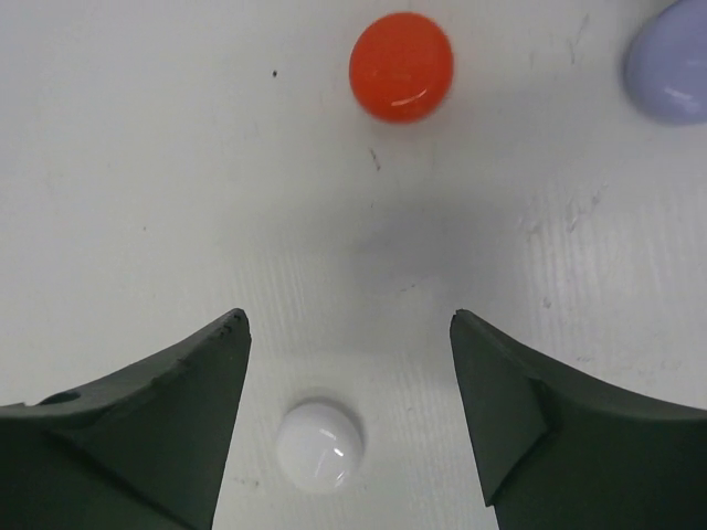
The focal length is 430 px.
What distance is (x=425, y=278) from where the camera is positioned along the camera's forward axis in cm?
22.0

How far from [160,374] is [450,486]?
193 mm

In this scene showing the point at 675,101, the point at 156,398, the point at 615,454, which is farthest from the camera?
the point at 675,101

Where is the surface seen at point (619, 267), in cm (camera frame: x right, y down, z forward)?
(12.1, 0.0, 19.6)

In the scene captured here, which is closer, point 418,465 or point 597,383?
point 597,383

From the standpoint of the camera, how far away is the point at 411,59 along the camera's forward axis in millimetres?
191

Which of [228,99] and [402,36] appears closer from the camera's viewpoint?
[402,36]

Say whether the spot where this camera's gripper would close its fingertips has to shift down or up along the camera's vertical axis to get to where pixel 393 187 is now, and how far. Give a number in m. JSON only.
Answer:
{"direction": "up", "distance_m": 0.059}

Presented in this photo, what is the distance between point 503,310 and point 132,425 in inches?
7.05

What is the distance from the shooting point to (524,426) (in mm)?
89

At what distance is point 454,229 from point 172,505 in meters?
0.17

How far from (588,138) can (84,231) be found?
11.64 inches

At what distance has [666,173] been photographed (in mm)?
187

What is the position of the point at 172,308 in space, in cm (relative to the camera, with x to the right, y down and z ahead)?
(-11.2, 2.5, 26.4)

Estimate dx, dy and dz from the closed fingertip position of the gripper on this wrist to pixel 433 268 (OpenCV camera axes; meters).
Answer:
(0.041, -0.017, 0.069)

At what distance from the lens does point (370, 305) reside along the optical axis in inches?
9.05

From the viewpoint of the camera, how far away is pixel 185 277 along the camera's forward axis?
0.851 feet

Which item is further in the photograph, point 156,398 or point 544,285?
point 544,285

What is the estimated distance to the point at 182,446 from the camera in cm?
9.2

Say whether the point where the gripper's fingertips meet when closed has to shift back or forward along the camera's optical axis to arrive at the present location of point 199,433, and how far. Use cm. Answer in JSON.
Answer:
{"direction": "back", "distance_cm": 4.8}

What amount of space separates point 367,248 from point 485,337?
118 millimetres

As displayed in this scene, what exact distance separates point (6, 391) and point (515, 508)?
36.6cm

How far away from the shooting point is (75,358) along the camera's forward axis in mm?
291

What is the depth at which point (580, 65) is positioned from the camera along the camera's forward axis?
191mm

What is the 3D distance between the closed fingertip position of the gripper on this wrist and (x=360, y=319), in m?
0.08

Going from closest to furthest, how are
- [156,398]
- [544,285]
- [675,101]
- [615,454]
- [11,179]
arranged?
[615,454], [156,398], [675,101], [544,285], [11,179]

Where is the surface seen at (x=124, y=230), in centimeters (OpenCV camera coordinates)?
(-14.5, -2.4, 26.8)
